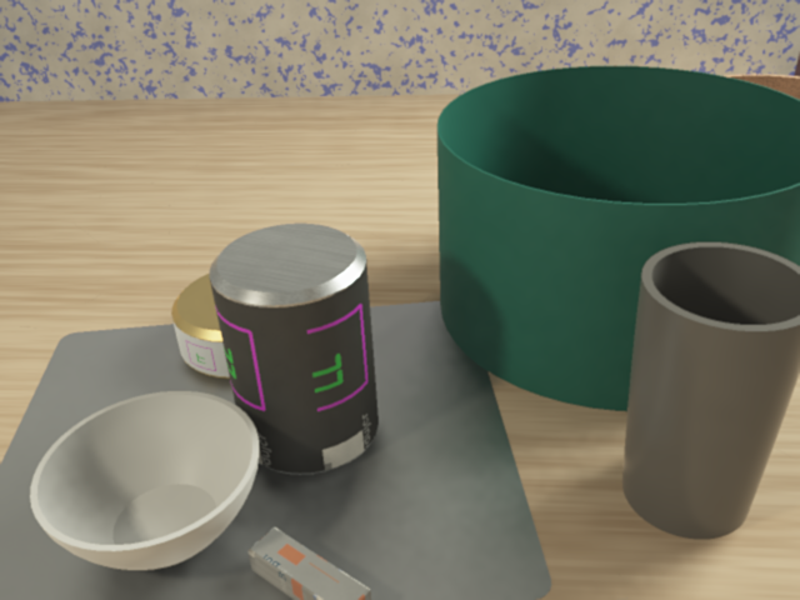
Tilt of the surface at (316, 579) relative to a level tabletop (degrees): 0
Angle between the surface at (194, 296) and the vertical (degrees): 90
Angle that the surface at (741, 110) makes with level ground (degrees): 90
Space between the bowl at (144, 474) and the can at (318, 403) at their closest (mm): 5
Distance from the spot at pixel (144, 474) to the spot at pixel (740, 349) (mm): 280
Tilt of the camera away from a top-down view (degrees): 57
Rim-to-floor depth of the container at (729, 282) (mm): 112
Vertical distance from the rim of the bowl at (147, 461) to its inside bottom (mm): 39
